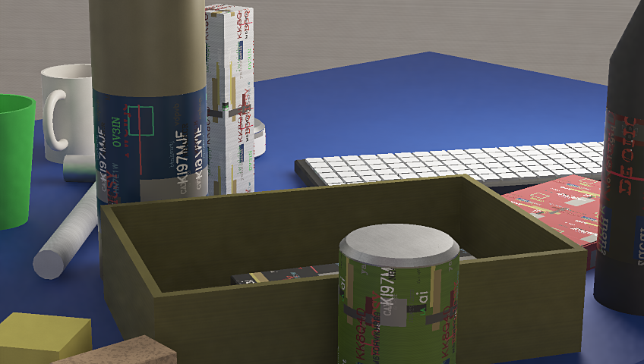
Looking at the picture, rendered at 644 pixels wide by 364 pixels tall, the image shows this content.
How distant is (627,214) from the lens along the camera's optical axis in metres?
0.978

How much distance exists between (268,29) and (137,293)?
3.199 metres

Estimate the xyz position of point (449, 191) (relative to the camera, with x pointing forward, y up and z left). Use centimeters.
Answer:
(108.1, -0.8, -10.3)

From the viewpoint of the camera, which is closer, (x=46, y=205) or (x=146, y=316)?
(x=146, y=316)

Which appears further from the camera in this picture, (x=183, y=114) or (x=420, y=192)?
(x=420, y=192)

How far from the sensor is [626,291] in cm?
99.3

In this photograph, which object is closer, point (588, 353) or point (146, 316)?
point (146, 316)

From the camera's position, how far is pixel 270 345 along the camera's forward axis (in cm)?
85.0

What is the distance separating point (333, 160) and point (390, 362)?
56.2cm

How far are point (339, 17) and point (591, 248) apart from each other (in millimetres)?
2959

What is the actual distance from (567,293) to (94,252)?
0.416 meters

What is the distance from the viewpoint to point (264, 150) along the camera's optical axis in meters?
1.421

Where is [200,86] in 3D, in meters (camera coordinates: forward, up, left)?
(1.017, 0.074, 0.093)

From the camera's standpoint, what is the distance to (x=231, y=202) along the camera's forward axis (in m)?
1.023

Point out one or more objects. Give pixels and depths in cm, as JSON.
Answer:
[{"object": "mug", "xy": [67, 111], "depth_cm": 137.0}]

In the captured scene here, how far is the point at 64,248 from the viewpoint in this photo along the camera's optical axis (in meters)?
1.065

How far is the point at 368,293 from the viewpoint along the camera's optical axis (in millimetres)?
792

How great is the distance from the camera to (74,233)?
1099mm
